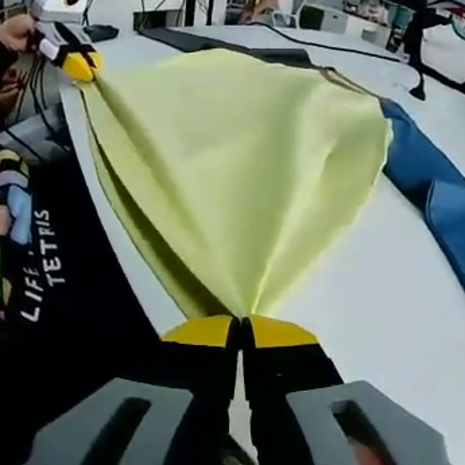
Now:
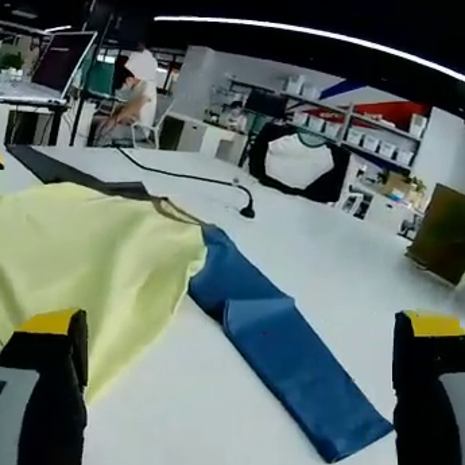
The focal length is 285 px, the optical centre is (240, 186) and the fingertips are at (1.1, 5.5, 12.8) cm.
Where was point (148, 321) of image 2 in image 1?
[343, 196]
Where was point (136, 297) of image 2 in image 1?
[325, 164]
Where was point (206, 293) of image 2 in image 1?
[401, 170]
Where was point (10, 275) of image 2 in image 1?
[157, 142]
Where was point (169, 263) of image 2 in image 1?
[354, 131]
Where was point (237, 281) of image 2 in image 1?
[426, 162]
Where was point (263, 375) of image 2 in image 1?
[464, 279]
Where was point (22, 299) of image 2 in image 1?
[176, 170]
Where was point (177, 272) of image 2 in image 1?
[371, 141]
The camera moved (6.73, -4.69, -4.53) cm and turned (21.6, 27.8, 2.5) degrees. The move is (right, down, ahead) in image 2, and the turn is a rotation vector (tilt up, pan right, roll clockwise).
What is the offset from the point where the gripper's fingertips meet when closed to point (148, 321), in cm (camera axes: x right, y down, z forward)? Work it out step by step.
Same point in image 1: (343, 196)
Lens distortion: too large to triangulate
Depth by eye ≈ 24.0 cm
Right of the camera ≈ -8.7 cm
Down from the camera ≈ 12.9 cm
Offset = (right, down, depth) - fingertips = (-8.7, 12.9, 24.0) - (1.1, 5.5, 12.8) = (-9.8, 7.4, 11.2) cm
Between the fingers? no
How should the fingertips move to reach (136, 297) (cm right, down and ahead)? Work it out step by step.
Same point in image 1: (325, 164)
Lens distortion: too large to triangulate
Depth by eye ≈ 26.4 cm
Right of the camera ≈ -10.7 cm
Down from the camera ≈ 11.4 cm
Offset = (right, down, depth) - fingertips = (-10.7, 11.4, 26.4) - (1.1, 5.5, 12.8) = (-11.8, 5.9, 13.6) cm
Between the fingers? no
